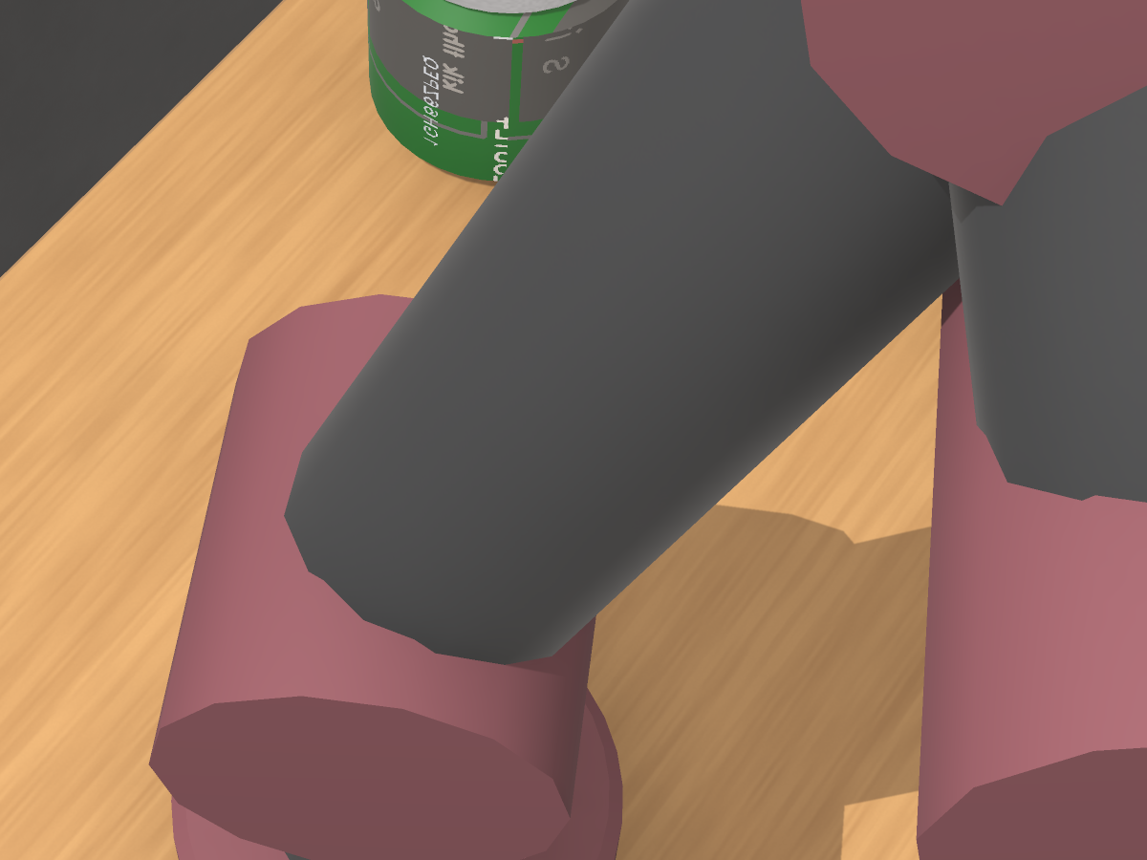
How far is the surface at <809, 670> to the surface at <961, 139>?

41.5cm.

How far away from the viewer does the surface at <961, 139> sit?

32.8cm.

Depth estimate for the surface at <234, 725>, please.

51.8cm.

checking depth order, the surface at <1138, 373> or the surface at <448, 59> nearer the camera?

The surface at <1138, 373>.

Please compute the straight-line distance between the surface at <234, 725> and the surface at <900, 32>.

26.1cm.

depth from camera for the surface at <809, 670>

72.8cm.

